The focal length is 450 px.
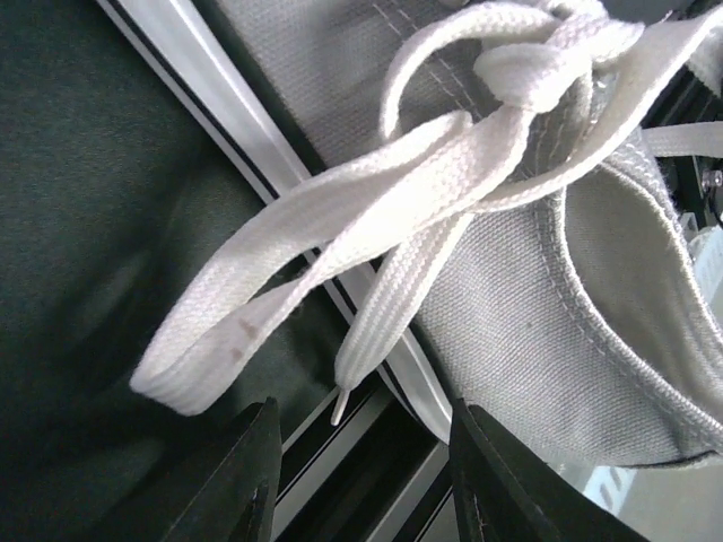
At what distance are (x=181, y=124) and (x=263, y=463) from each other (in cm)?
7.0

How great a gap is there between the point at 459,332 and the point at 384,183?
4.5 cm

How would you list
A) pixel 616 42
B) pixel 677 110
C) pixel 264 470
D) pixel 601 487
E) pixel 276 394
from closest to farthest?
pixel 616 42
pixel 264 470
pixel 276 394
pixel 601 487
pixel 677 110

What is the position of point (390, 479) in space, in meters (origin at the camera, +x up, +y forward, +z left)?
(-0.060, 0.130, -0.008)

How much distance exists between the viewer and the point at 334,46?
3.00 inches

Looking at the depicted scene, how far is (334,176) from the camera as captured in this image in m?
0.07

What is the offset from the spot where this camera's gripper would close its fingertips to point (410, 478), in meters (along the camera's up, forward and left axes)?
(-0.029, 0.038, -0.014)

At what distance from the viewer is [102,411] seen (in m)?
0.08

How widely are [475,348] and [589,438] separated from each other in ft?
0.13

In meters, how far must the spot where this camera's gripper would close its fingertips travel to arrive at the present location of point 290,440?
0.02

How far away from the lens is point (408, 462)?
0.439 feet

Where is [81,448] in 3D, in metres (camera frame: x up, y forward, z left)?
(-0.033, 0.082, 0.053)

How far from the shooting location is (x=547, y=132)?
0.07 m

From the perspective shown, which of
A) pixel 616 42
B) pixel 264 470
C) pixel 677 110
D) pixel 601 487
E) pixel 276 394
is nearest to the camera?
pixel 616 42

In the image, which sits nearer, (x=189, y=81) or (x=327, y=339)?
(x=189, y=81)

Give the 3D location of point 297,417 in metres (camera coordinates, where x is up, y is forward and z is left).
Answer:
(-0.036, 0.110, 0.016)

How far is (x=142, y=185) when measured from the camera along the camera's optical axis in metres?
0.09

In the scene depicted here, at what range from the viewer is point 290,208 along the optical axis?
0.233ft

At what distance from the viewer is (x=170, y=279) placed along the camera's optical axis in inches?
3.59

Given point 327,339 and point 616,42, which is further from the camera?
point 327,339

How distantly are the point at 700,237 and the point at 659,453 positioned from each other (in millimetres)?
226

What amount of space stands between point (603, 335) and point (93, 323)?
0.11 meters

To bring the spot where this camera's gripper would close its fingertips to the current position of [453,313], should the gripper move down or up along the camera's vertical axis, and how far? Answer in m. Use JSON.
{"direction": "up", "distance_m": 0.025}

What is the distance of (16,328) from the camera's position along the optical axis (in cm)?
7.6

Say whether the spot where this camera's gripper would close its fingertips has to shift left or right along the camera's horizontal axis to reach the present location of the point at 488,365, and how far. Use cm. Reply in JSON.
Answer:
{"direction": "right", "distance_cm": 2.9}

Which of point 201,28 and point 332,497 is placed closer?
point 201,28

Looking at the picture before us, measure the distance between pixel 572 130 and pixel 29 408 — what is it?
0.10 metres
